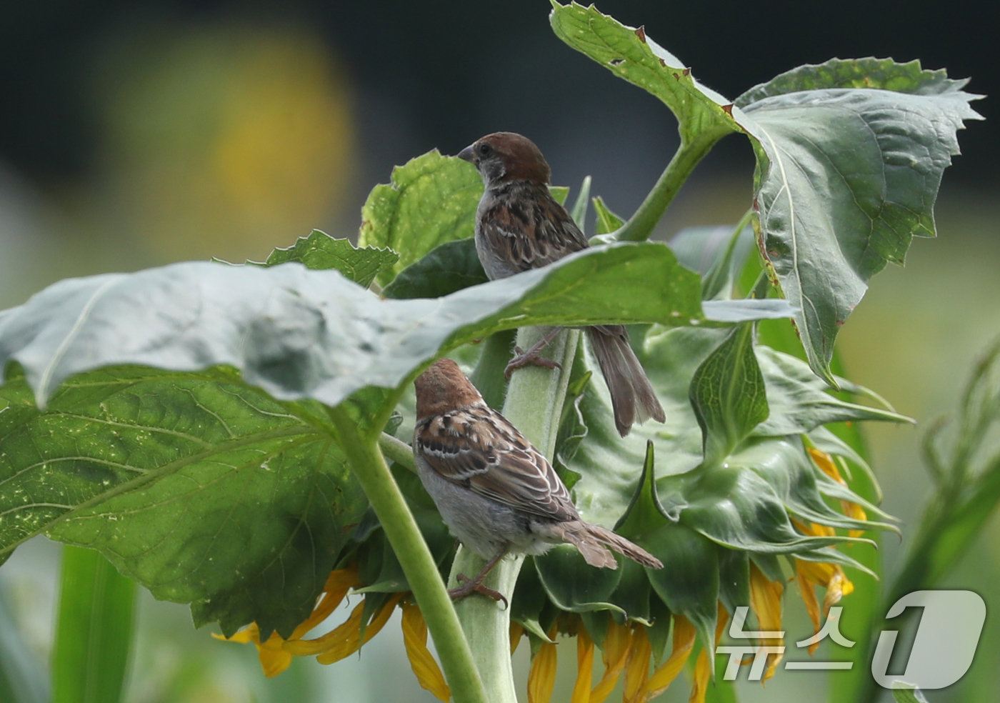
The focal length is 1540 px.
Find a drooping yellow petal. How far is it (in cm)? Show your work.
Pixel: (767, 613)
Edges: (755, 564), (773, 675)
Size in pixels = √((773 - 755)² + (675 - 564)²) = 112 px
Physical size ≈ 4.8 cm
Distance from the camera = focal length × physical size / size in pixels = 1540 × 4.8 / 112 = 66.0 cm
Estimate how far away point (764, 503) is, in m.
0.633
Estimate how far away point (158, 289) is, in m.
0.423
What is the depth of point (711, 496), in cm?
63.5
